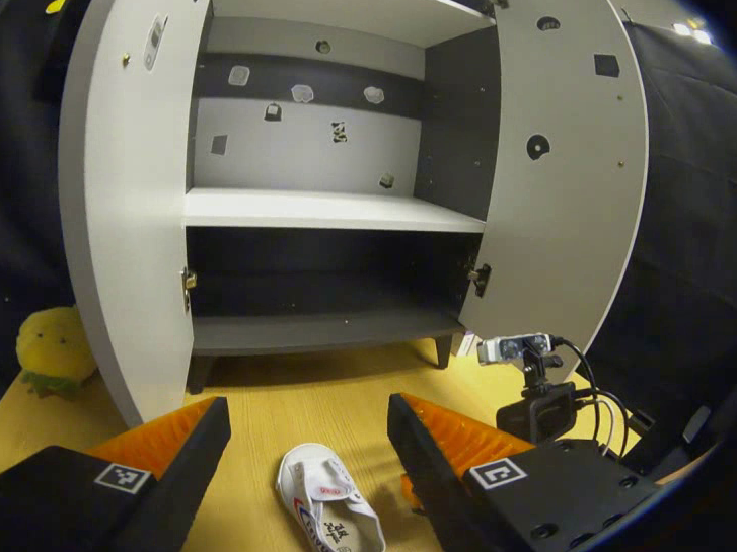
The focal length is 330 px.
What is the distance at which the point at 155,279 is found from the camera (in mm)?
219

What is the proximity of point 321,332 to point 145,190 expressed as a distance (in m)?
0.339

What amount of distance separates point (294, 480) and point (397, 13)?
0.843m

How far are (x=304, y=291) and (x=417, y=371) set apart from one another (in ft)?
0.891

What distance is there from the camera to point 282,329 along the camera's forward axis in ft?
1.490

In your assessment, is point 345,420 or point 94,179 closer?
point 94,179

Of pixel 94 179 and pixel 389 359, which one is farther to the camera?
pixel 389 359

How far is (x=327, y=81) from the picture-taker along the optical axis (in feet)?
1.805

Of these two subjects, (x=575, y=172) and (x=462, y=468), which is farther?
(x=575, y=172)

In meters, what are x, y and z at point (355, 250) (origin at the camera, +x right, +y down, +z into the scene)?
(-0.028, -0.062, 0.697)

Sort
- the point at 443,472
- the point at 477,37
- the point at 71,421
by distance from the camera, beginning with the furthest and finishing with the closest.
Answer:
the point at 477,37 → the point at 71,421 → the point at 443,472

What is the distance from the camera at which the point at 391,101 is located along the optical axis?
0.620 metres

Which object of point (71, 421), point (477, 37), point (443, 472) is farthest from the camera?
point (477, 37)

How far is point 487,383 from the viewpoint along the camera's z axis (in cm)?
56.1

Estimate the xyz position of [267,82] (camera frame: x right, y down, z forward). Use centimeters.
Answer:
(-18.0, -42.9, 50.4)

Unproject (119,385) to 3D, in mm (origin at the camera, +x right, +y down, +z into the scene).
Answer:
(-144, 81, 142)

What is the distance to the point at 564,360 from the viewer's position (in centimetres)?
36.4

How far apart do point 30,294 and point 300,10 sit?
1016 mm

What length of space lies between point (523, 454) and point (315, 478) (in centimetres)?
30.2

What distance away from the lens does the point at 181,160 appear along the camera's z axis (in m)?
0.291

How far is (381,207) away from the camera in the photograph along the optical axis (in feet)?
1.769

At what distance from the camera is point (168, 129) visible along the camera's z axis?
0.214m

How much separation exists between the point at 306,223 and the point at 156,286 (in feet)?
0.699
